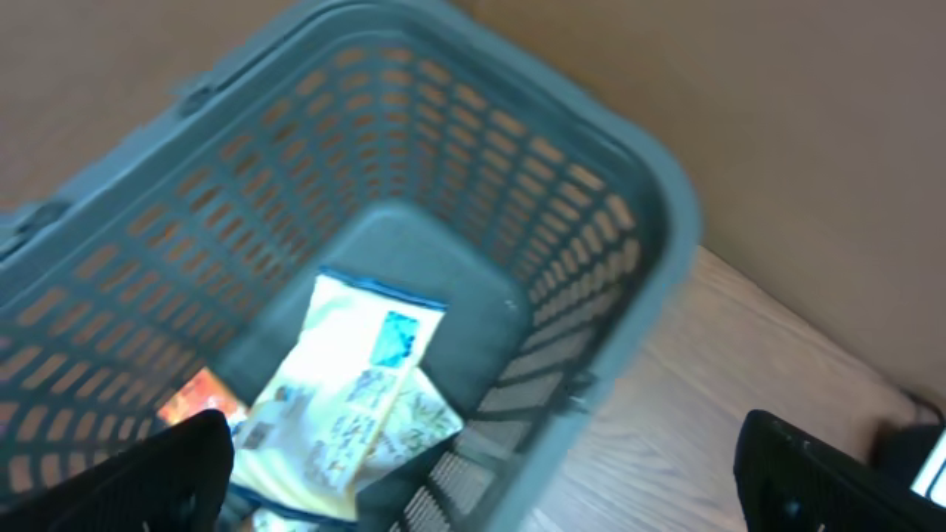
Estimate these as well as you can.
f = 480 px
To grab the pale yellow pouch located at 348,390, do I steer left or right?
Left
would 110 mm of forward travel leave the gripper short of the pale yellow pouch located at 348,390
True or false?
True
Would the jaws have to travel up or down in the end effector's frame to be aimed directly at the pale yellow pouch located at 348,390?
Down
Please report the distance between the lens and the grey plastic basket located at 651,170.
301 mm
